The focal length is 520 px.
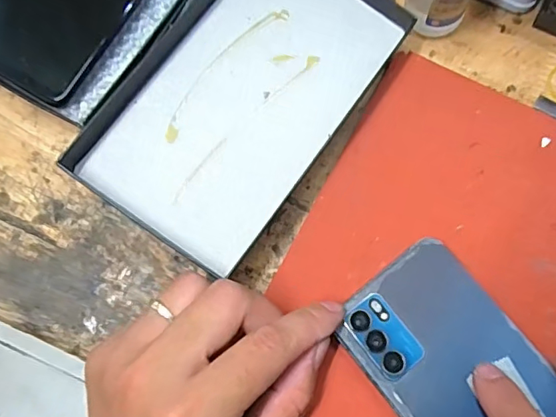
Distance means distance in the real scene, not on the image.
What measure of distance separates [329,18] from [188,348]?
0.614 feet

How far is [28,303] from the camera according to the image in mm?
276

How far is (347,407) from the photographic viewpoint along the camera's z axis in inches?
9.92

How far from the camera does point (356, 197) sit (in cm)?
27.5

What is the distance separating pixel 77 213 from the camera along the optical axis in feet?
0.937

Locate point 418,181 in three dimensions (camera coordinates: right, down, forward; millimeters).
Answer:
(77, -14, 276)

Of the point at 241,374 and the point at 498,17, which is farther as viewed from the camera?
the point at 498,17

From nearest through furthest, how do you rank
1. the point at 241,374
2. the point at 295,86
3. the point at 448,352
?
the point at 241,374, the point at 448,352, the point at 295,86

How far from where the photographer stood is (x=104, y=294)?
0.900 ft

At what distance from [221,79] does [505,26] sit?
0.170m

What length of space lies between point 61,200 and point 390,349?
19.1 cm

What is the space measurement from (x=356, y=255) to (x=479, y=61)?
0.445 ft

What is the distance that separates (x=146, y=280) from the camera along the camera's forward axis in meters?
0.276

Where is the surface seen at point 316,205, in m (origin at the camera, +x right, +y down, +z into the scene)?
(0.021, -0.001, 0.275)

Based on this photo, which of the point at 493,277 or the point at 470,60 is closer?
the point at 493,277

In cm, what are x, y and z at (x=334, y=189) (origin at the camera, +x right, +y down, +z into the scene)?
(3.1, -1.0, 27.6)

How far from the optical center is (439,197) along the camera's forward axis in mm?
273

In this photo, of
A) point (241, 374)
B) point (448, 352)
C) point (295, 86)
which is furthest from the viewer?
point (295, 86)

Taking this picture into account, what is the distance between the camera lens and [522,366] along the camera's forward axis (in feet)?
0.772

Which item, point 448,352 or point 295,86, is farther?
point 295,86

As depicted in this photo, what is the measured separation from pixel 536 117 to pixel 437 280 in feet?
0.360

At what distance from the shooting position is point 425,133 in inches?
11.06

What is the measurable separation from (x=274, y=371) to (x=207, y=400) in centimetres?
3.0
